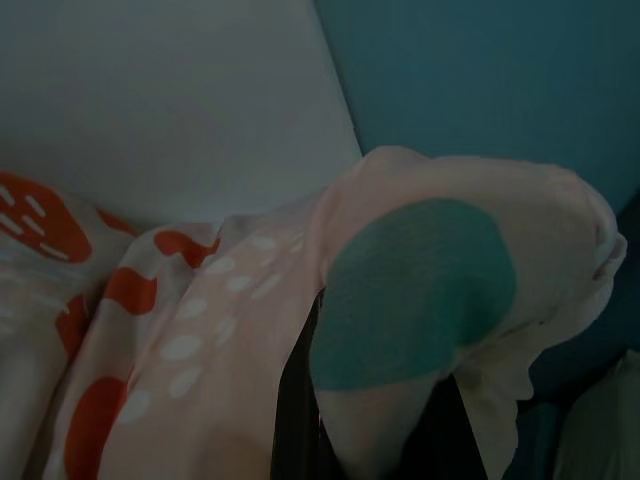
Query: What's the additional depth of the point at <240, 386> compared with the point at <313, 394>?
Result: 0.034 m
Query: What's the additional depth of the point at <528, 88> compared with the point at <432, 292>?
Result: 0.310 m
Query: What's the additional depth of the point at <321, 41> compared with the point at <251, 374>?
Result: 0.237 m
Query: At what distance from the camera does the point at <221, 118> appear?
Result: 0.372 m
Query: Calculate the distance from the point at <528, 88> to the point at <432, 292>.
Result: 0.382 m
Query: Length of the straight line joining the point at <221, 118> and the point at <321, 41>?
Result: 0.112 m
